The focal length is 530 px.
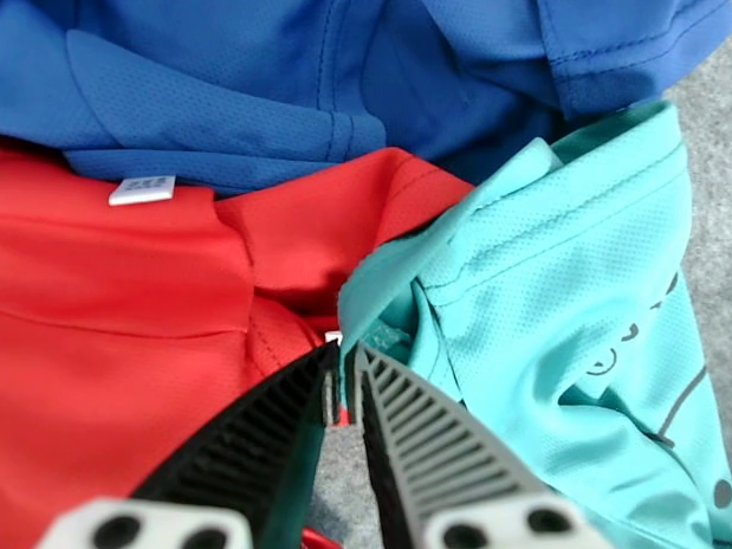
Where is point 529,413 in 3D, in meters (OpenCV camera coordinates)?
(0.050, 0.042, 0.163)

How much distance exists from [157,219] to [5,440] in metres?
0.061

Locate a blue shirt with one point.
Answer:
(287,63)

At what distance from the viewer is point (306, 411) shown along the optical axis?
10.5 cm

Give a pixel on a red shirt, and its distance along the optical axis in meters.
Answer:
(123,314), 0.131 meters

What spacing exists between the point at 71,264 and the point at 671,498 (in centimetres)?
19.8

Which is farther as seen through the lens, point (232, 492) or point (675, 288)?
point (675, 288)

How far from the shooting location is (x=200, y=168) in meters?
0.138

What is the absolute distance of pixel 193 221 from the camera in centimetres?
13.1

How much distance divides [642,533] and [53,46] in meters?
0.225

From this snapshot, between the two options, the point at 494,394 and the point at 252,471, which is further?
the point at 494,394

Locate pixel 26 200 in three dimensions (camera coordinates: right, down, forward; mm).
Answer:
(-82, -18, 130)

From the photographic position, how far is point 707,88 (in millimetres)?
188

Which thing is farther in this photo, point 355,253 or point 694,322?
point 694,322

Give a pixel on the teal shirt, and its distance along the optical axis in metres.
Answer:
(559, 299), 0.148 metres

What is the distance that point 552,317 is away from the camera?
0.490ft

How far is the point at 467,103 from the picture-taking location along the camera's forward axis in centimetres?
17.0

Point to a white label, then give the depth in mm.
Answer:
(143,189), 129 mm

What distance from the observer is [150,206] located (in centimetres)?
12.9

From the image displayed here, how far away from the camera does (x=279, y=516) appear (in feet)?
0.276

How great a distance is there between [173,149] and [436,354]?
0.089 metres
